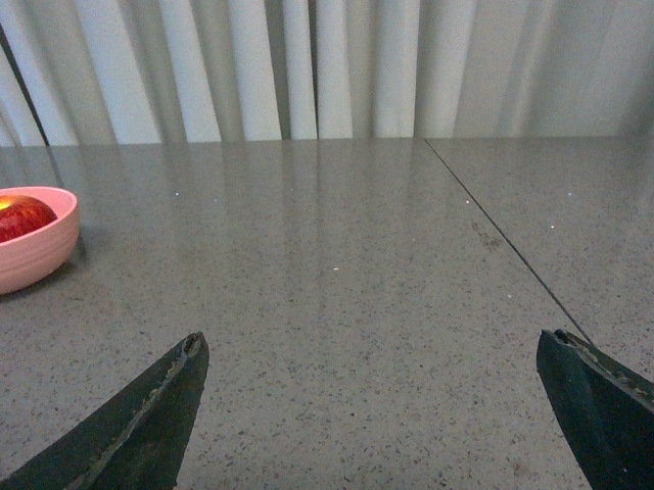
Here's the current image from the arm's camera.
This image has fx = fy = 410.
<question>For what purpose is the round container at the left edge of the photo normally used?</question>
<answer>Holding food</answer>
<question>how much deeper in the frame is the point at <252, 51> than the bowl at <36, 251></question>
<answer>Approximately 33.7 centimetres.</answer>
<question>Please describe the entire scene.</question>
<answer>A speckled gray surface fills most of the view, with a dark seam running across its right side and pale vertical folds or panels behind it. At the left edge, partly out of view, a pink bowl contains a red and yellow fruit that resembles an apple. Two dark gripper fingers extend into the view from the lower left and lower right.</answer>
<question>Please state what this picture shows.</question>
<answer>The picture shows a speckled gray surface with a pink bowl holding a red and yellow fruit at the left edge, and two dark gripper fingers in the foreground.</answer>
